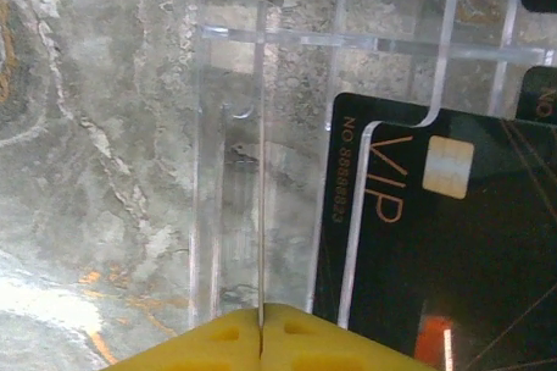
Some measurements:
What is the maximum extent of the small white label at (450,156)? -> Around 11mm.
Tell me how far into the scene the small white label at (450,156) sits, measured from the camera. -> Around 89mm.
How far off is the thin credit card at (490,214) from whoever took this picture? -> Around 86mm.
